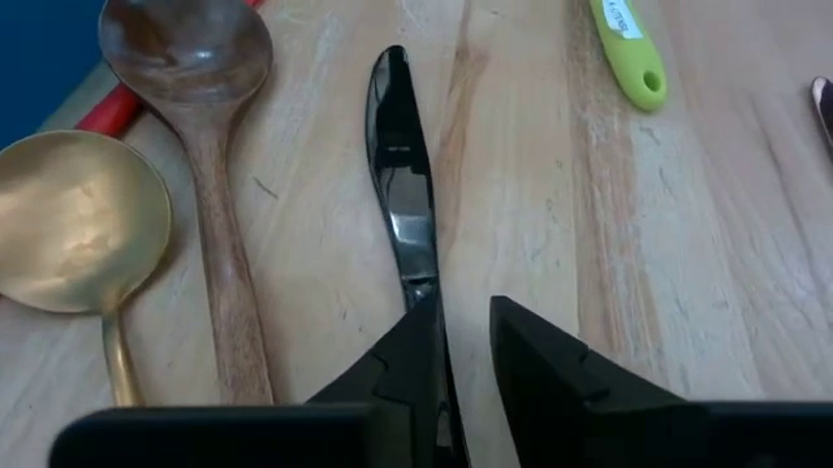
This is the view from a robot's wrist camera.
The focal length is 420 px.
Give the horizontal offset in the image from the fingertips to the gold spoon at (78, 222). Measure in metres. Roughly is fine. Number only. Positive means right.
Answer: -0.09
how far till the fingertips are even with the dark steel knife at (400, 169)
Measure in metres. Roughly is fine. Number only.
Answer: 0.03
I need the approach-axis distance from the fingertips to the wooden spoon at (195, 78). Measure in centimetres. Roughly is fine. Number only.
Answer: 4
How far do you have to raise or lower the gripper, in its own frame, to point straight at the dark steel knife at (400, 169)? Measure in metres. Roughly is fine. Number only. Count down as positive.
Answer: -0.03
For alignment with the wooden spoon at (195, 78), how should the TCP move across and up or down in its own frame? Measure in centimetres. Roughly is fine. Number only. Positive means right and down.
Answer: -8, -6
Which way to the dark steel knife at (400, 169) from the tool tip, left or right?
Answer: left
